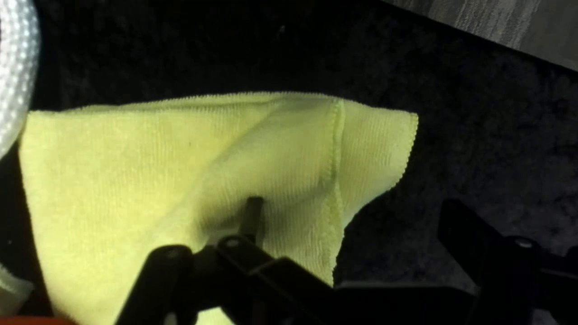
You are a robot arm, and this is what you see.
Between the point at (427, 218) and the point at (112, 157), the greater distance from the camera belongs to the point at (427, 218).
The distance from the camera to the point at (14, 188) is 6.7 inches.
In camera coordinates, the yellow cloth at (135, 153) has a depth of 6.2 inches.
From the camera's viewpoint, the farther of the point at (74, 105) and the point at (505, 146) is the point at (505, 146).
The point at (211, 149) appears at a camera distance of 6.4 inches.
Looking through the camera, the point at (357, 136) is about 6.4 inches away.
